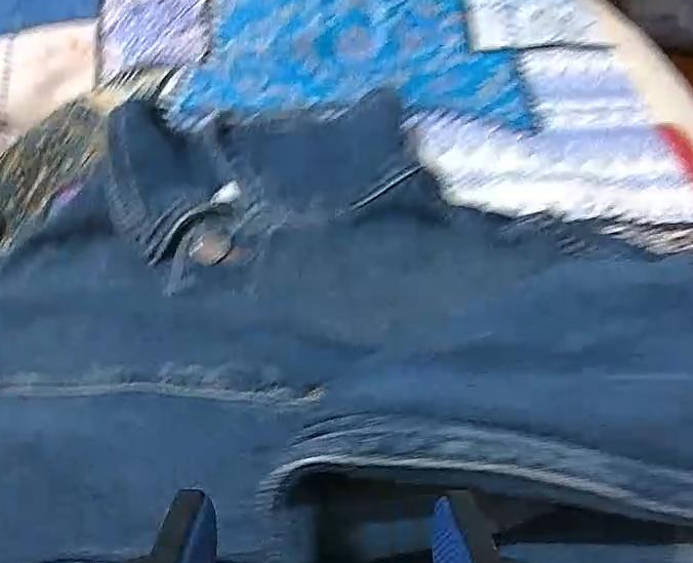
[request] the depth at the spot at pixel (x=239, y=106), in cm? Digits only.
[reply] 42
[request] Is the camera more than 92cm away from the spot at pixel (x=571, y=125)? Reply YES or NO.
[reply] NO
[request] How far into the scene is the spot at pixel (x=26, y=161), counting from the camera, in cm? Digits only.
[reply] 48
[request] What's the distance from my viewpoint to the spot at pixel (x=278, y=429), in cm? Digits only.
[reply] 25
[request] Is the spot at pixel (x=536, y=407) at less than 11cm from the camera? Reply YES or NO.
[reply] NO
